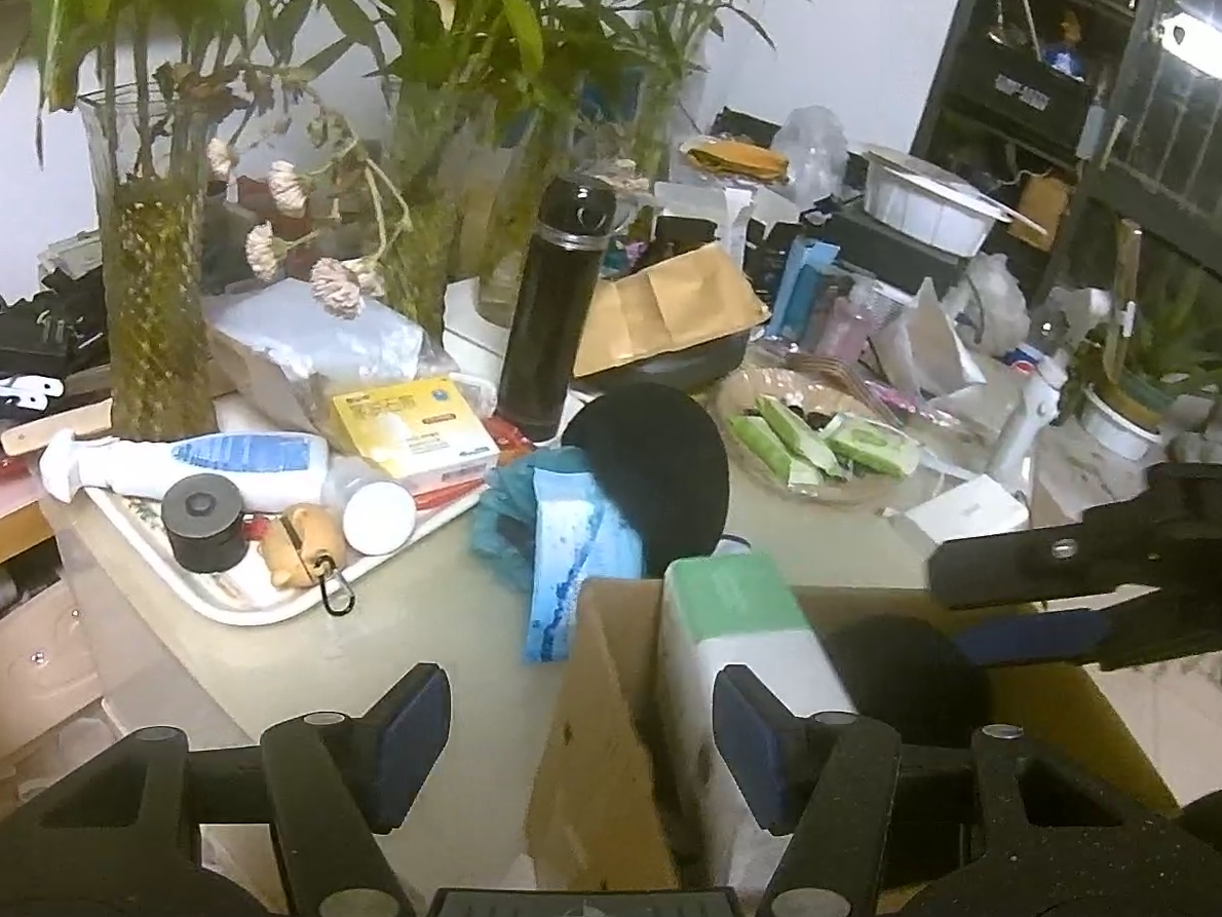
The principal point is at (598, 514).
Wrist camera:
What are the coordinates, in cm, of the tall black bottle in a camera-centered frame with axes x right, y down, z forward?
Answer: (-0.1, -23.6, 57.6)
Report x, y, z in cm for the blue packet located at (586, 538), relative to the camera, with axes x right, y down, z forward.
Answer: (0.3, 2.1, 48.8)
